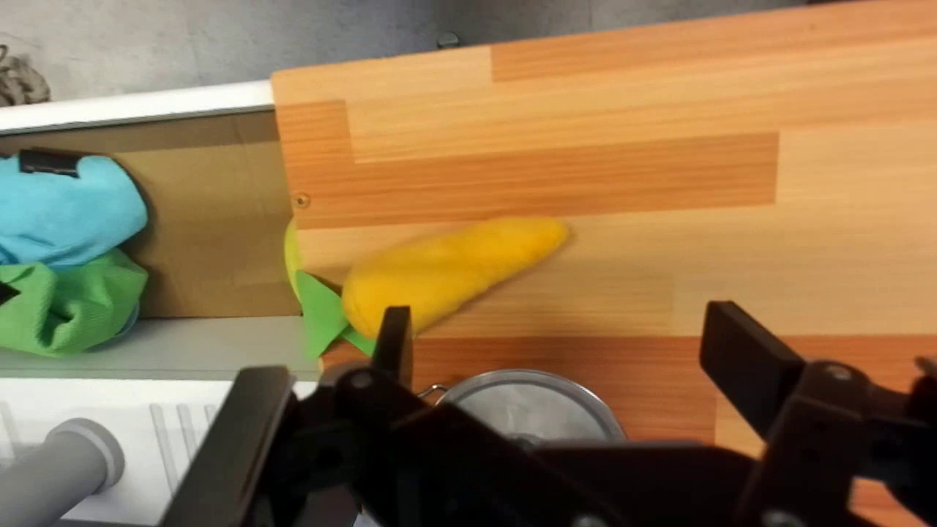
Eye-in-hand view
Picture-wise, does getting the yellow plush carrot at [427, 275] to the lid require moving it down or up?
down
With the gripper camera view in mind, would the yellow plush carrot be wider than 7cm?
no
